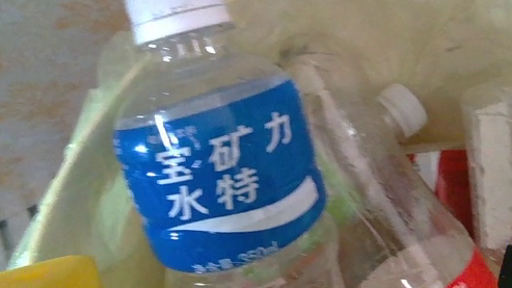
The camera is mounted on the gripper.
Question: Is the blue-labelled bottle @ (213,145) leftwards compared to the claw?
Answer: yes

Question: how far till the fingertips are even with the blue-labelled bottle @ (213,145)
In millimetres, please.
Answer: 34

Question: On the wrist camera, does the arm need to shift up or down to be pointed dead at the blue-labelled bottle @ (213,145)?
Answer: up

